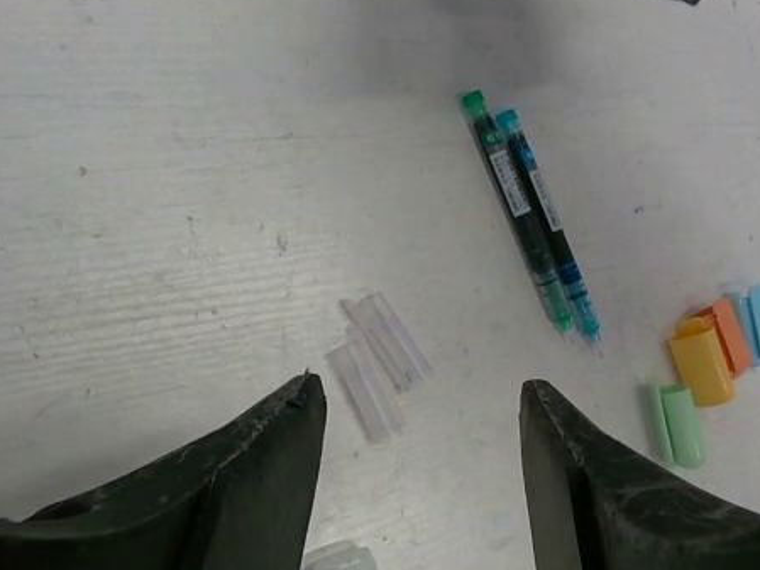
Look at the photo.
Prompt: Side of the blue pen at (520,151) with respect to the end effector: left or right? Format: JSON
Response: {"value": "right"}

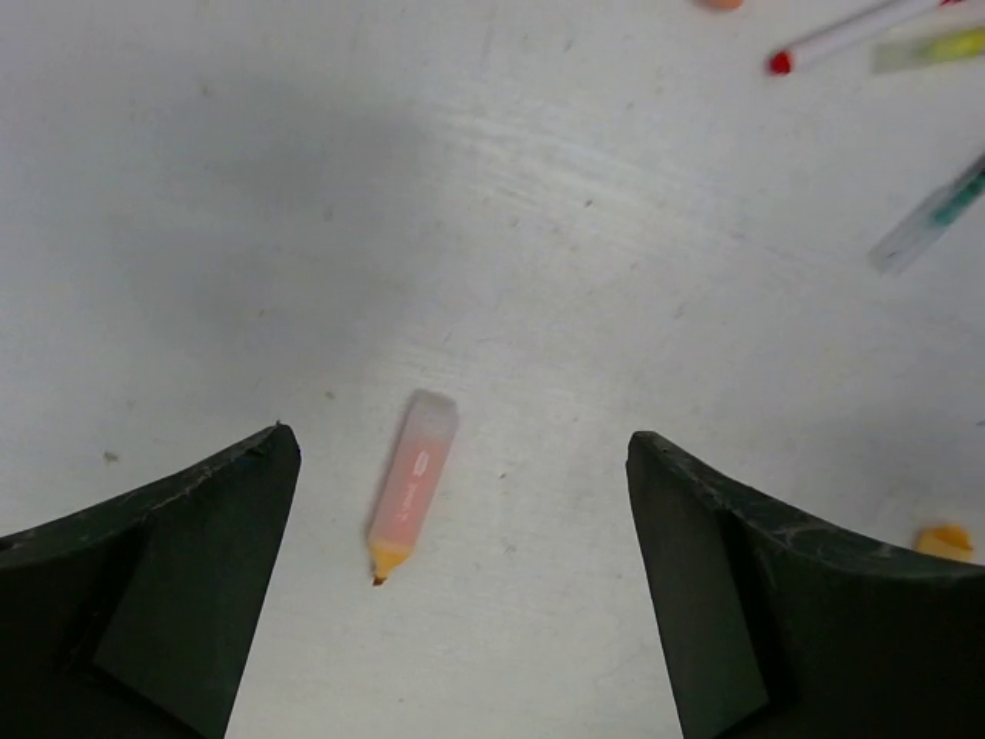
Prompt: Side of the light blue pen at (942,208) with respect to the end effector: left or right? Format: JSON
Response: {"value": "right"}

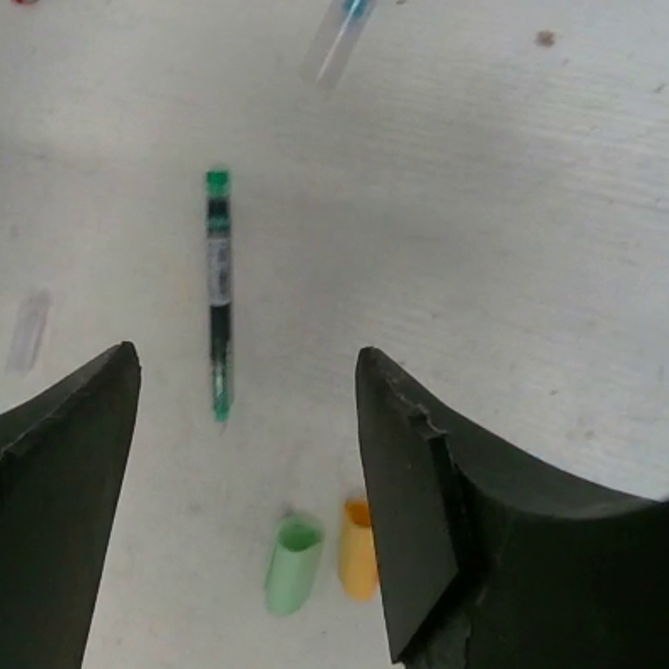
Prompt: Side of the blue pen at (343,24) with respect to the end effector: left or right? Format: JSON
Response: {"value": "right"}

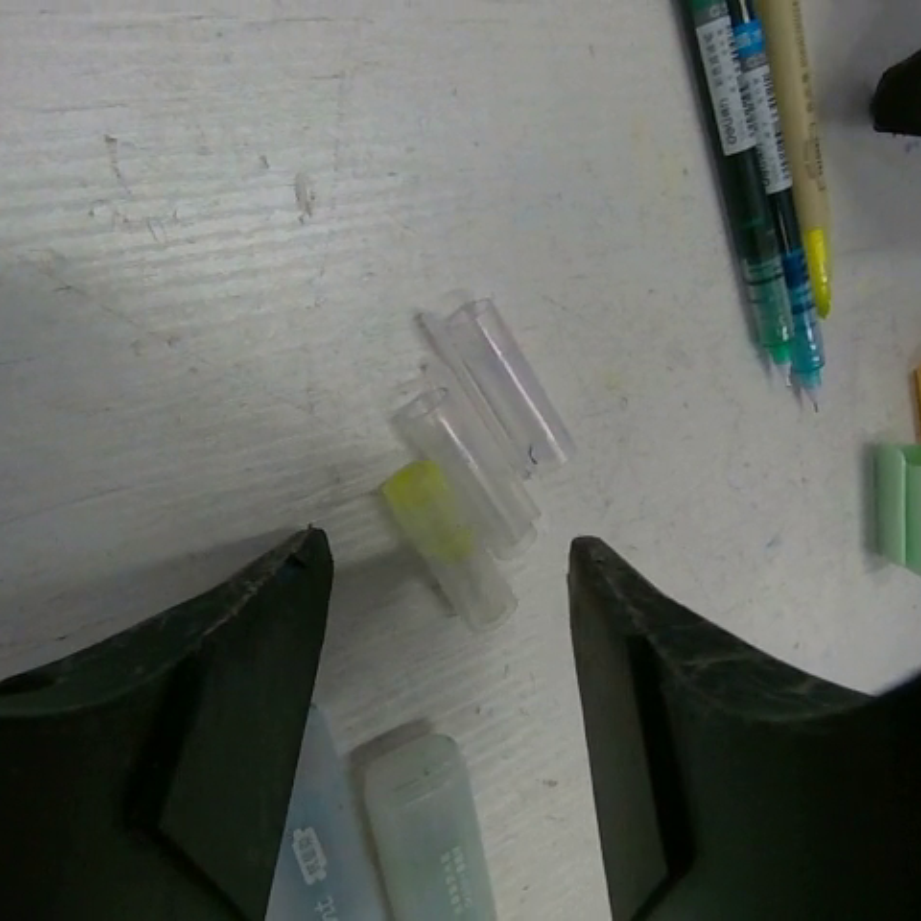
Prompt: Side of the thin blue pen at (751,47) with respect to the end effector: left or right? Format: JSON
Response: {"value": "right"}

